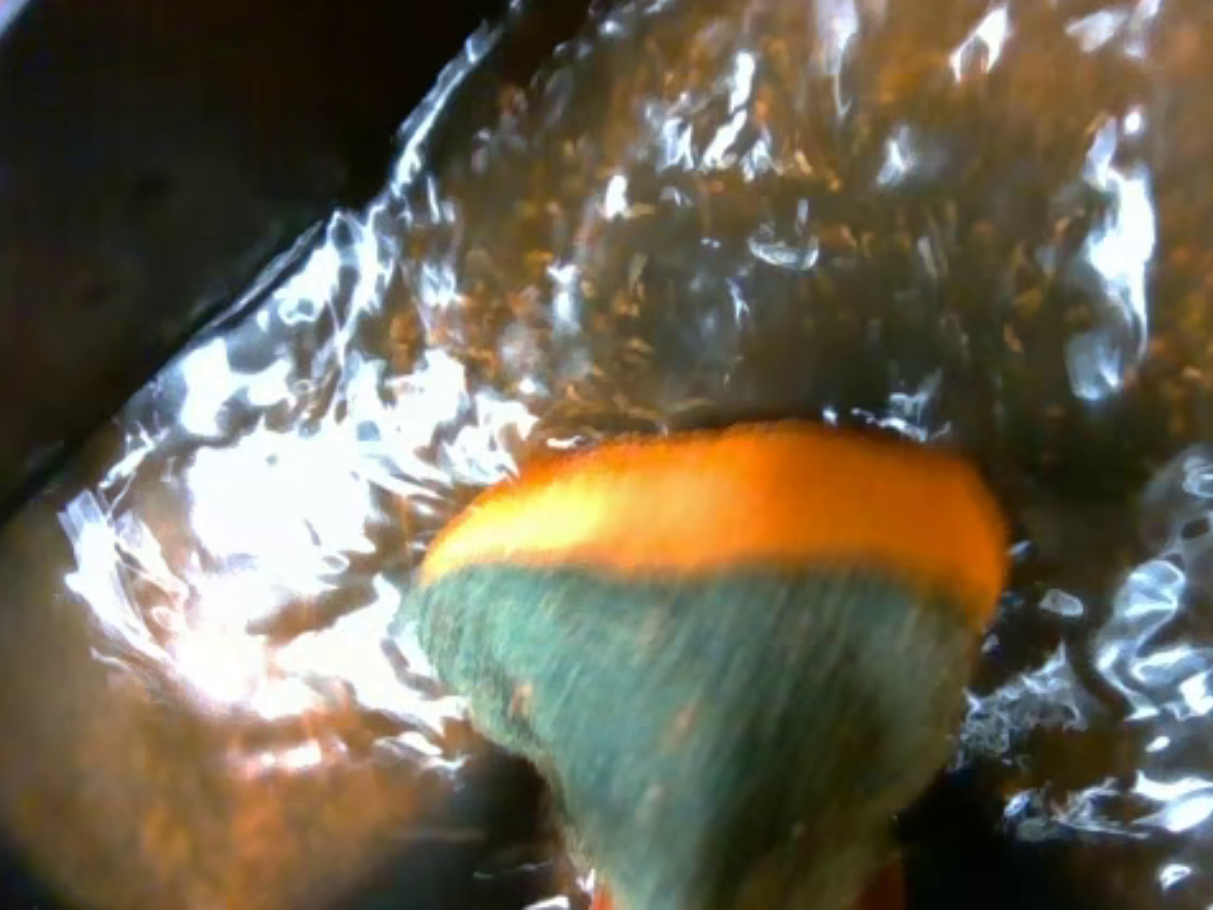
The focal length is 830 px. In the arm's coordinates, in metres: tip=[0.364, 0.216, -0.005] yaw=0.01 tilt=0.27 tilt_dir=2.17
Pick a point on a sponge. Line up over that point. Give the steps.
Sponge: at (696, 613)
Going straight down, the gripper lands at: (710, 746)
Error right in the picture ≈ 0.001 m
Error up in the picture ≈ 0.024 m
Picture right, in the arm's axes = (cos(yaw), sin(yaw)) = (cos(0.01), sin(0.01)) = (1.000, 0.010)
Picture up, in the arm's axes = (-sin(yaw), cos(yaw)) = (-0.010, 1.000)
Move = error right · picture right + error up · picture up = 0.001 · (1.000, 0.010) + 0.024 · (-0.010, 1.000) = (0.001, 0.024) m
Goal = tip + move = (0.364, 0.216) + (0.001, 0.024) = (0.365, 0.240) m
Length of the move = √(0.001² + 0.024²) = 0.024 m
Lined up already (within 0.02 m)? 0.024 ≥ 0.02, so no
